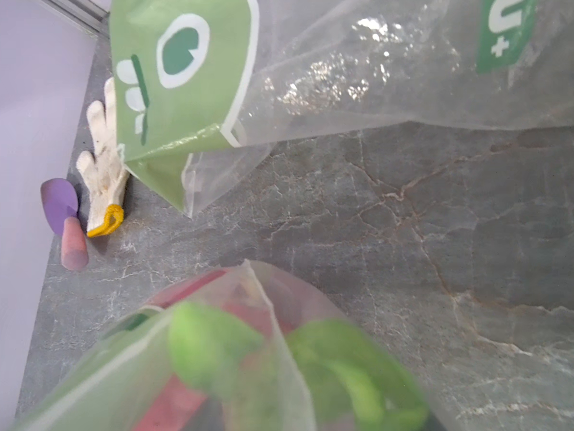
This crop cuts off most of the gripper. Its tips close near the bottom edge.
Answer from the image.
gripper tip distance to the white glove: 439 mm
